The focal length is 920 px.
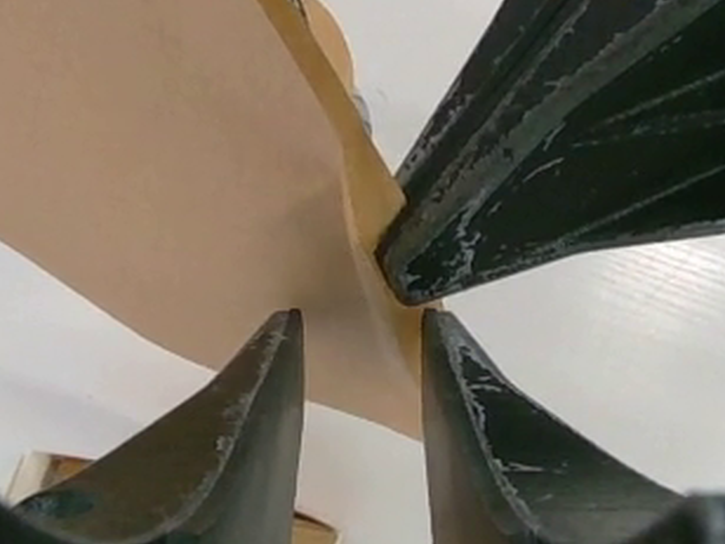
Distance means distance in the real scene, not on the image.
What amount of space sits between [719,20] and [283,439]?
7.7 centimetres

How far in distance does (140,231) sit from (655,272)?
0.415 meters

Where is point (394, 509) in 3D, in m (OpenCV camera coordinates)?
(0.017, 0.130, 0.514)

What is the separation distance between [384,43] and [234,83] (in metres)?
0.475

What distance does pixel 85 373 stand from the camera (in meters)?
0.569

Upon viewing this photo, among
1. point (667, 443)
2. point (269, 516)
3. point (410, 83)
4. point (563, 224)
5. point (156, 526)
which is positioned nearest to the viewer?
point (156, 526)

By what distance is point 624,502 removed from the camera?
75 millimetres

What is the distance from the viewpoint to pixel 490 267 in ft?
0.452

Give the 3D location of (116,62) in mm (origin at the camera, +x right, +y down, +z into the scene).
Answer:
(-34, -29, 124)

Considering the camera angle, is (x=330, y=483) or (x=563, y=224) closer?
(x=563, y=224)

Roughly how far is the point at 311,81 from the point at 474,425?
0.049 meters

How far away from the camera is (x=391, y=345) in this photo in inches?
5.95

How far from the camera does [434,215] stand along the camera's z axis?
0.127m

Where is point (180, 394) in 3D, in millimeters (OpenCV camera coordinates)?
(-109, 73, 554)

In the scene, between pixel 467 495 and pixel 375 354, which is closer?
pixel 467 495

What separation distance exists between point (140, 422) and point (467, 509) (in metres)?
0.494

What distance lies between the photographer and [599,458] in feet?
0.287

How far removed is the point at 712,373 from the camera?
0.497 m

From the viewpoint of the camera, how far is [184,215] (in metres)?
0.144

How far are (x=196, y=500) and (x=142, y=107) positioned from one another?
0.231 ft

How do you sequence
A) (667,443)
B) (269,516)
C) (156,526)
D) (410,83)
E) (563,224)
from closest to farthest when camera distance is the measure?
(156,526) < (269,516) < (563,224) < (667,443) < (410,83)

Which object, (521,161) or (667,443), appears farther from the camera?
(667,443)

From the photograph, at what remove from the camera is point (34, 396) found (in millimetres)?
573
